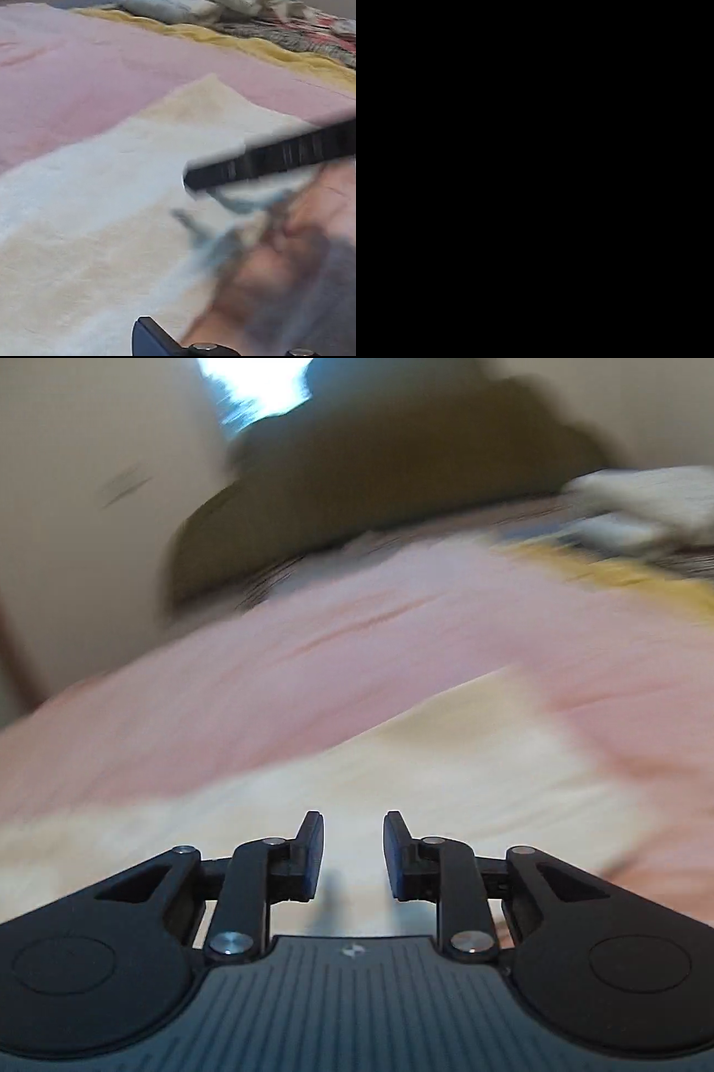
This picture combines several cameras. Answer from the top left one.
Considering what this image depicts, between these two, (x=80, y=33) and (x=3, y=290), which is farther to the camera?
(x=80, y=33)

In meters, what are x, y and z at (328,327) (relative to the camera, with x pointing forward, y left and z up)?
(0.229, -0.088, -0.079)

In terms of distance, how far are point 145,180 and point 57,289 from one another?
0.124 metres

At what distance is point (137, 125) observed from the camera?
1.306 feet

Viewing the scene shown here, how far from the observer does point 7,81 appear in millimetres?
491

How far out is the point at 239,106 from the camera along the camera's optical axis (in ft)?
1.492

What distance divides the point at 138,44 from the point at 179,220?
1.419 feet

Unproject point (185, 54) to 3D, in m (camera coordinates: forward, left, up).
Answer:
(0.625, -0.016, 0.177)

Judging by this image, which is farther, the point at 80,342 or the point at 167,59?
the point at 167,59

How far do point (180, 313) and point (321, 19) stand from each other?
1185mm

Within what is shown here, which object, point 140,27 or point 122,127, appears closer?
point 122,127

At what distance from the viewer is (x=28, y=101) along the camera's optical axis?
1.442ft

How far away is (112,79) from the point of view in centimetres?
51.7

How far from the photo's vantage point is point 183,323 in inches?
8.47

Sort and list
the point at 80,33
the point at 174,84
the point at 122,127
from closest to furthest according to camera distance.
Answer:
the point at 122,127
the point at 174,84
the point at 80,33

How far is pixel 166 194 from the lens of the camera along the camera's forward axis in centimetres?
31.1

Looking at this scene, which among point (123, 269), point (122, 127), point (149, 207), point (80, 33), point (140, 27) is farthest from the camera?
point (140, 27)

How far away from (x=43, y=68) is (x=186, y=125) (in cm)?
23.2

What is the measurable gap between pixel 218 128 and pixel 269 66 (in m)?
0.271

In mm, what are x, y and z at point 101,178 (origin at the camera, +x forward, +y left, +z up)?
(319, 56, 0)

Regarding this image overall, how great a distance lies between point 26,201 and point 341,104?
415 mm

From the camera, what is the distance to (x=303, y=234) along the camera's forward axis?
29.7 cm

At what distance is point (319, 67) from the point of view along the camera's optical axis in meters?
0.717
